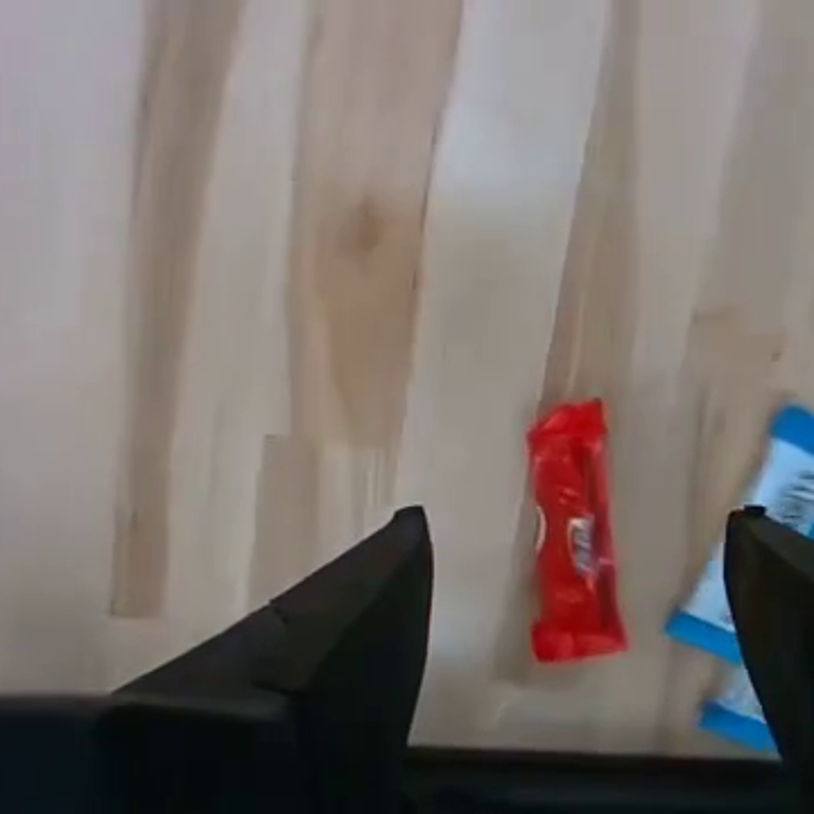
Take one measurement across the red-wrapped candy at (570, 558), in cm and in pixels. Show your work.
Physical size ≈ 8.6 cm
Endpoints: (556, 409), (580, 656)
Size in pixels = √((580 - 556)² + (656 - 409)²) = 248 px
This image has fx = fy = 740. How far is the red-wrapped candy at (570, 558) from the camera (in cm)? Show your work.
Distance from the camera = focal length × physical size / size in pixels = 740 × 8.6 / 248 = 25.7 cm
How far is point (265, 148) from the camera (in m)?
0.211
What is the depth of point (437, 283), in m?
0.229
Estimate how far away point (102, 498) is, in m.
0.229
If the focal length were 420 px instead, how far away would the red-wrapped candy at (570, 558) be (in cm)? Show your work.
Distance from the camera = focal length × physical size / size in pixels = 420 × 8.6 / 248 = 14.6 cm
